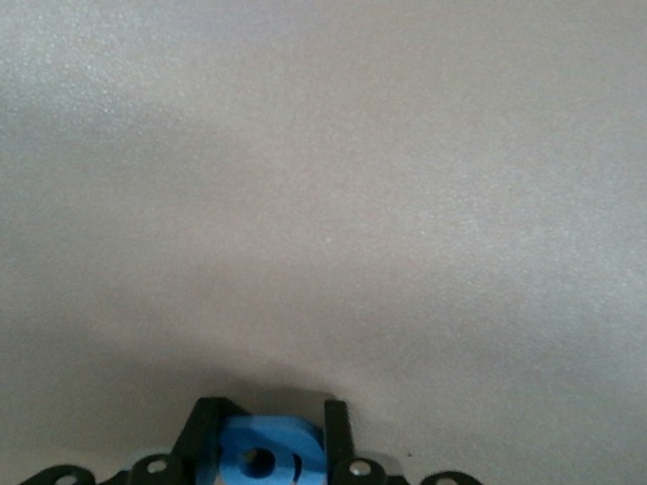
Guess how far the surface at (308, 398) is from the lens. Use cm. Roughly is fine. Roughly 16 cm
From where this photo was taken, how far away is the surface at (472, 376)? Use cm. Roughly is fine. Roughly 16 cm
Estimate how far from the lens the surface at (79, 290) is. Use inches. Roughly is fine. Roughly 6 in
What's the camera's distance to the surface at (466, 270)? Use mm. Roughly 157 mm
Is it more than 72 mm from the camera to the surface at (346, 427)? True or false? True
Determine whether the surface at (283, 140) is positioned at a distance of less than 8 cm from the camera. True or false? False
